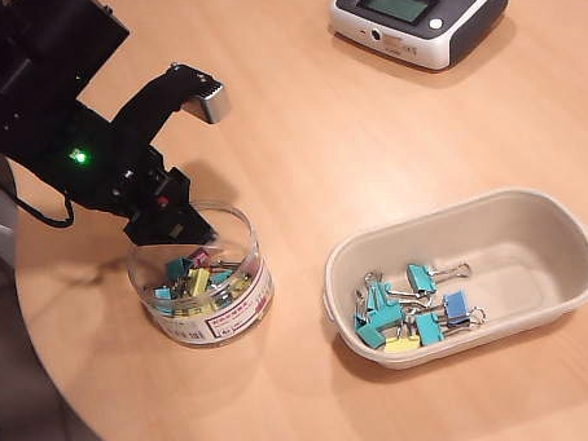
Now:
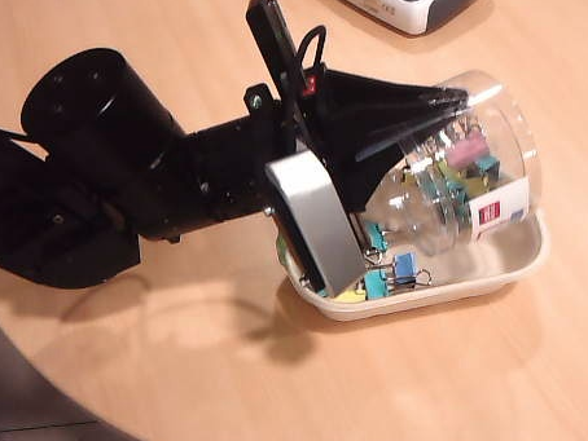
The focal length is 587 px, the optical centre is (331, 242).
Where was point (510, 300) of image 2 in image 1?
[572, 328]
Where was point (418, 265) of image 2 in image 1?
[471, 304]
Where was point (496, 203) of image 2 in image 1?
moved
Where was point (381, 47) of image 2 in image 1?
[407, 86]
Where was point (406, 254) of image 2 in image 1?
[456, 293]
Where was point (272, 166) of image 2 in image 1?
moved
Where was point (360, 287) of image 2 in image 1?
[414, 333]
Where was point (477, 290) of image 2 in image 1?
[535, 322]
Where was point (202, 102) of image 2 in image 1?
[241, 168]
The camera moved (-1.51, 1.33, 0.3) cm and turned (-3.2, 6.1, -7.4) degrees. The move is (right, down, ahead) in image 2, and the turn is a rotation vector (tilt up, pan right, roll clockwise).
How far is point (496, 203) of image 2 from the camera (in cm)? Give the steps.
Match in image 1: it moved, so can't triangulate
Depth ≈ 34.3 cm
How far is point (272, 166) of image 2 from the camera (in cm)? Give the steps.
Match in image 1: it moved, so can't triangulate
Depth ≈ 27.0 cm
